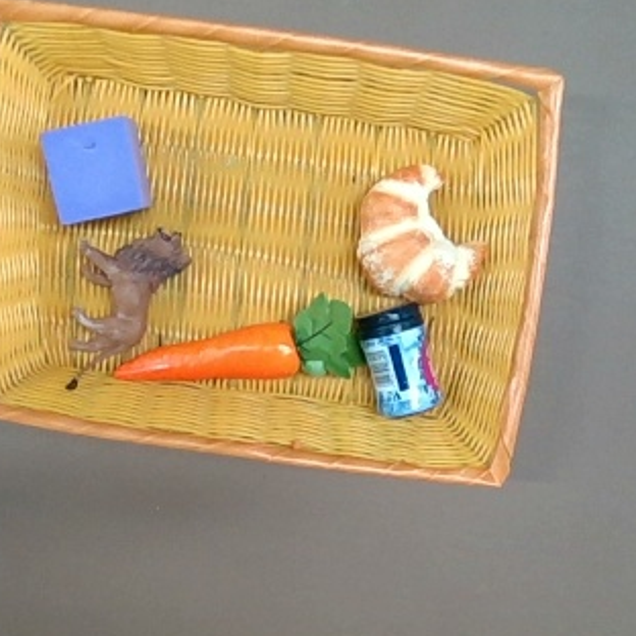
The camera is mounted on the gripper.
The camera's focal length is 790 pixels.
the purple cube est. width ... 6.6 cm.
distance from the yellow basket located at (270, 129) to the purple cube located at (96, 174) ... 13.7 cm.
camera-to-purple cube distance ... 54.0 cm.
range to the yellow basket ... 58.9 cm.
